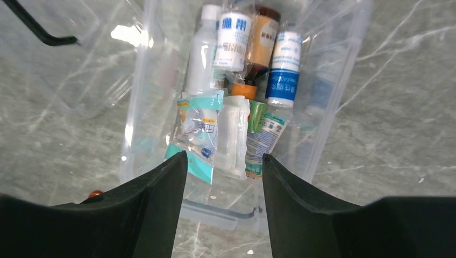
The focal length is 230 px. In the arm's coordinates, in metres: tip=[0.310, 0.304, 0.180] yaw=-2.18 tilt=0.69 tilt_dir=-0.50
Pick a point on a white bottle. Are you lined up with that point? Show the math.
White bottle: pixel (205, 77)
Spot straight below the gripper: (235, 126)
Offset right in the picture ≈ -0.035 m
Offset up in the picture ≈ 0.052 m
Picture right, in the arm's axes = (cos(yaw), sin(yaw)) = (cos(-2.18), sin(-2.18)) = (-0.572, -0.820)
Picture up, in the arm's axes = (-sin(yaw), cos(yaw)) = (0.820, -0.572)
Move = offset right · picture right + offset up · picture up = -0.035 · (-0.572, -0.820) + 0.052 · (0.820, -0.572) = (0.063, -0.001) m
Target = tip + move = (0.310, 0.304) + (0.063, -0.001) = (0.373, 0.303) m
Distance to move = √(0.063² + (-0.001)²) = 0.063 m
Lined up (within 0.02 m)? 0.063 ≥ 0.02, so no
